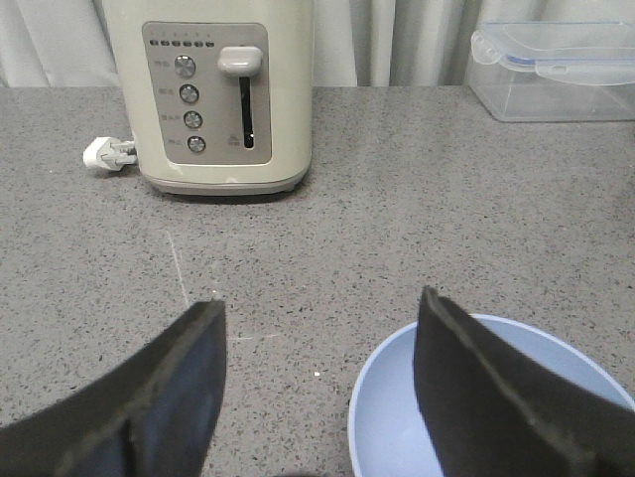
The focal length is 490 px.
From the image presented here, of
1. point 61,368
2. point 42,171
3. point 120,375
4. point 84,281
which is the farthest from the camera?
point 42,171

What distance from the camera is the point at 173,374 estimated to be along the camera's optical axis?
0.082m

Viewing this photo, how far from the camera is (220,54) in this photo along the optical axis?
33.3 cm

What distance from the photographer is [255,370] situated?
296 mm

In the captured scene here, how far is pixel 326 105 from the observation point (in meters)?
0.587

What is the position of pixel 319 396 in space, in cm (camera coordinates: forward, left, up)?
(28.4, -0.1, -10.4)

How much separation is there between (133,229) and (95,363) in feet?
0.417

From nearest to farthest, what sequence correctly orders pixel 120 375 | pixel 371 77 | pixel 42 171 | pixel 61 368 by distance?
1. pixel 120 375
2. pixel 61 368
3. pixel 42 171
4. pixel 371 77

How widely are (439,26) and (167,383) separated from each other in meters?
0.605

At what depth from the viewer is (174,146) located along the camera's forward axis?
1.250 ft

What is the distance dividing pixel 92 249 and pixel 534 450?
368 millimetres

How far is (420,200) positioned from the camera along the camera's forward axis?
1.434ft

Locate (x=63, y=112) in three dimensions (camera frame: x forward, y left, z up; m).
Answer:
(0.554, 0.288, 0.117)

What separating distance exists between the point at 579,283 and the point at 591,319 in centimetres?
3.4

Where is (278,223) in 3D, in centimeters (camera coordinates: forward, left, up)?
(40.7, 3.4, -0.6)

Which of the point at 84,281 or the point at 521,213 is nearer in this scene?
the point at 84,281

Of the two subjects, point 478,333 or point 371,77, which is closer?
point 478,333

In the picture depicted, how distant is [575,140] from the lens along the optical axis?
52.8cm

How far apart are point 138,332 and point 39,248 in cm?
12.5

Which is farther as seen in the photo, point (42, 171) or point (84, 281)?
point (42, 171)

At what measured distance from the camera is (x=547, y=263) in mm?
375

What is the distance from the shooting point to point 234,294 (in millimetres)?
343

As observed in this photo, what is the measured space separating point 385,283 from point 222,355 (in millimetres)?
255
